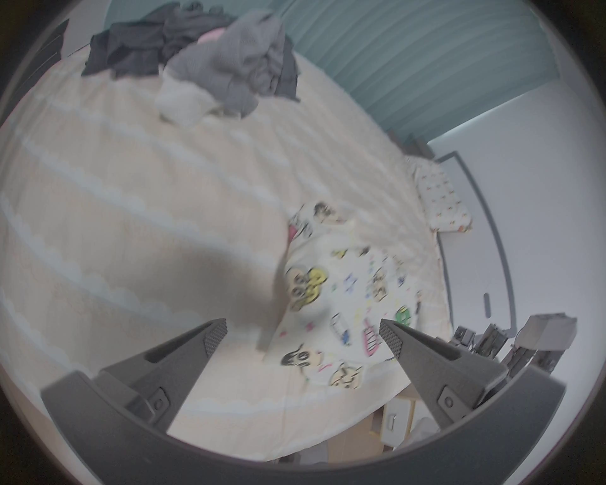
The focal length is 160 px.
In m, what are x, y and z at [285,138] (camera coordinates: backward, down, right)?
(-0.260, -0.186, -0.030)

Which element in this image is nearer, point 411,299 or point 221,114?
point 221,114

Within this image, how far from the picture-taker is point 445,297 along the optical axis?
80.3cm

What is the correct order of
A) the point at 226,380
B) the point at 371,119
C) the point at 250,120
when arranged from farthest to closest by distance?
the point at 371,119, the point at 250,120, the point at 226,380

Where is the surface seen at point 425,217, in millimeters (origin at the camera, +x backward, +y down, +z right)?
(-881, -160, 786)

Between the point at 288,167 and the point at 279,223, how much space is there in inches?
3.97

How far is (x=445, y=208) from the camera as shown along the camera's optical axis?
0.852 meters

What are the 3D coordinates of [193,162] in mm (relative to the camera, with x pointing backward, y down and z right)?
(-150, -89, -121)

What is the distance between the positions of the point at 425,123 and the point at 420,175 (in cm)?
76.2

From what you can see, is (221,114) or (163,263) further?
(221,114)

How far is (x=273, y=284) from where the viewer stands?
17.4 cm

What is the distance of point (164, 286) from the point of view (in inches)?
4.31

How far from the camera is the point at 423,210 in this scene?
2.947 feet

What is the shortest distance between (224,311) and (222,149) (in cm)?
18.8

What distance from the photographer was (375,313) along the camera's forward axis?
20.2cm

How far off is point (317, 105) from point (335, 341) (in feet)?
1.862

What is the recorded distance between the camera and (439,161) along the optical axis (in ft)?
3.638

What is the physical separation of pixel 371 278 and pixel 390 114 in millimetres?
1653

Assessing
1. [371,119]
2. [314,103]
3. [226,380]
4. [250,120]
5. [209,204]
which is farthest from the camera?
[371,119]

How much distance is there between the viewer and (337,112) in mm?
479

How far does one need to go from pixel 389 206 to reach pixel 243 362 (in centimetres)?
51.9

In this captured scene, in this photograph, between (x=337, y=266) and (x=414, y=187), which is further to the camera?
(x=414, y=187)

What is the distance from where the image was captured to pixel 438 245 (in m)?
0.997
